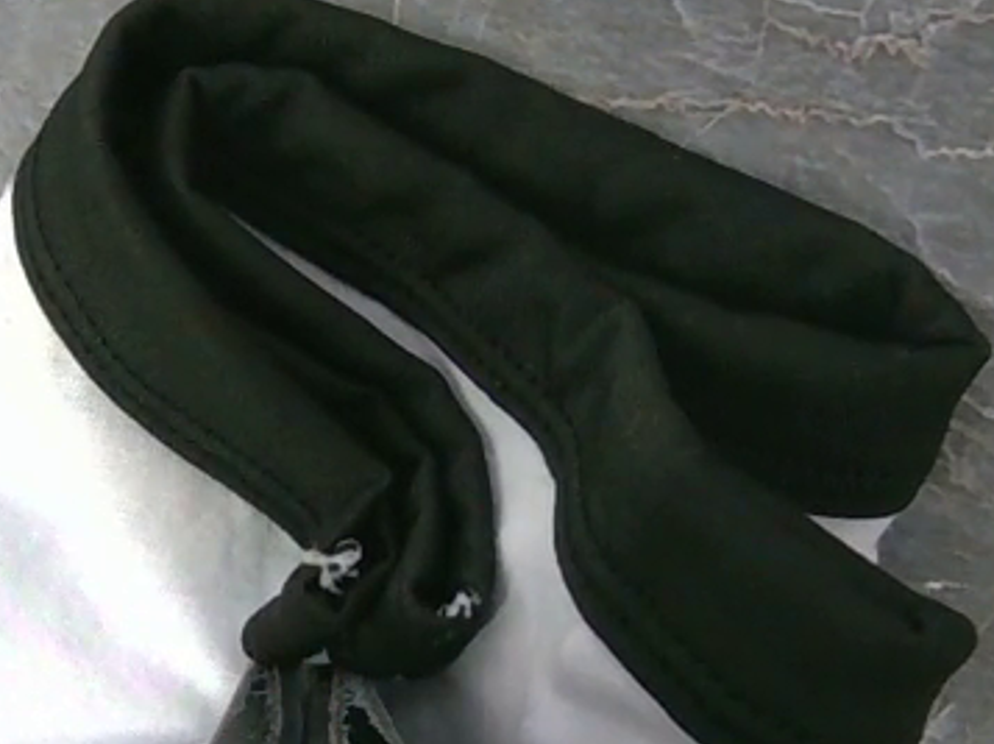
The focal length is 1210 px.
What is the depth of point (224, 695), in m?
0.154
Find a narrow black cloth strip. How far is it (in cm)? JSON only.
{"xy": [725, 355], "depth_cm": 13.0}
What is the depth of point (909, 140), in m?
0.125
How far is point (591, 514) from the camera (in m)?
0.134
